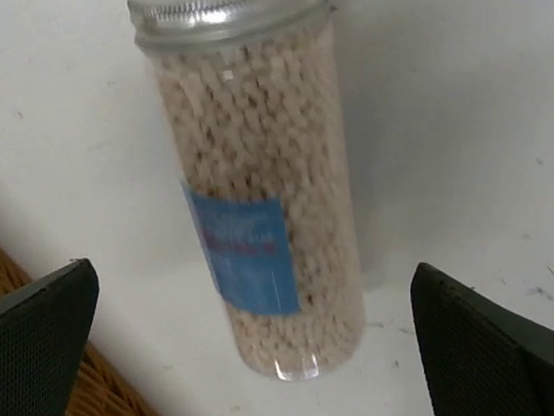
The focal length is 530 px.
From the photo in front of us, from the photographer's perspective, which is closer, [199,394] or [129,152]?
[129,152]

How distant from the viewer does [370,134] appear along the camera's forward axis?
0.702ft

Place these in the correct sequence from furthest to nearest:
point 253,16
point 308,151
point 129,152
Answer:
1. point 129,152
2. point 308,151
3. point 253,16

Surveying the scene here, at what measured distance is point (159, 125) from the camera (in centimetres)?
21.1

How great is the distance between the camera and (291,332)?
19.2 centimetres

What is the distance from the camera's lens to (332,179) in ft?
0.562

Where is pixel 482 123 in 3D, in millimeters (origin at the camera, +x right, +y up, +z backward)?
(82, 33, -212)

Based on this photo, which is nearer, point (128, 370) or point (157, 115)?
point (157, 115)

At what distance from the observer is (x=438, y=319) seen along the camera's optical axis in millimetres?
123

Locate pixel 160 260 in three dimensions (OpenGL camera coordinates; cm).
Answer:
(-5.5, -2.5, -25.1)

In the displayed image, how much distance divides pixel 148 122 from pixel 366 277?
12.5 cm

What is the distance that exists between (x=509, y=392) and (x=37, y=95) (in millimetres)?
191

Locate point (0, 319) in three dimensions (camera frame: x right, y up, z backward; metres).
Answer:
(-0.052, -0.021, -0.099)

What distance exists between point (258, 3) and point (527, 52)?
113mm

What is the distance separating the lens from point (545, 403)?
7.5cm

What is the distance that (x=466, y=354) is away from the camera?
4.13 inches

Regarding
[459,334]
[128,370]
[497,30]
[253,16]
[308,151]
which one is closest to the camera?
[459,334]

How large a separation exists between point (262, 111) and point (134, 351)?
19.0 cm

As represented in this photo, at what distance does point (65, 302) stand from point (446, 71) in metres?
0.154

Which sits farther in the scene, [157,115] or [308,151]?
[157,115]

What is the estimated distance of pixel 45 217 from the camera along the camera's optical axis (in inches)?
9.31

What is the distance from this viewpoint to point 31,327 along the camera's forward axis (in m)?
0.110

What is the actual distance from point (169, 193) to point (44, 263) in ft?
0.250
